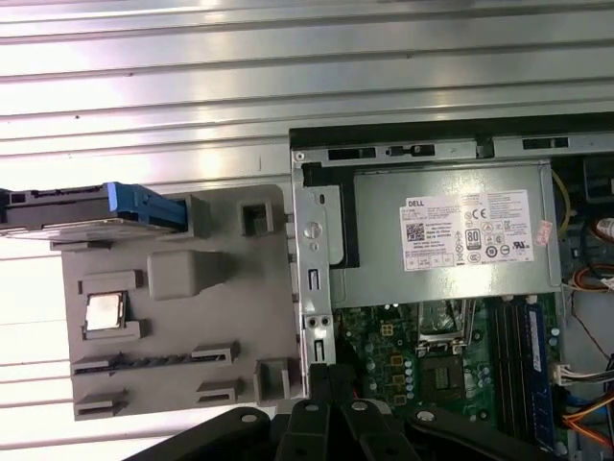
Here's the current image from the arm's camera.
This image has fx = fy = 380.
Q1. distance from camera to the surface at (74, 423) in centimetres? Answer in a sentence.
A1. It's about 36.7 centimetres away.

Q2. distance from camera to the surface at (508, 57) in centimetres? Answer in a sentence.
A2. It's about 39.2 centimetres away.

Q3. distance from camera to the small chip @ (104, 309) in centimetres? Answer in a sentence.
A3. It's about 35.5 centimetres away.

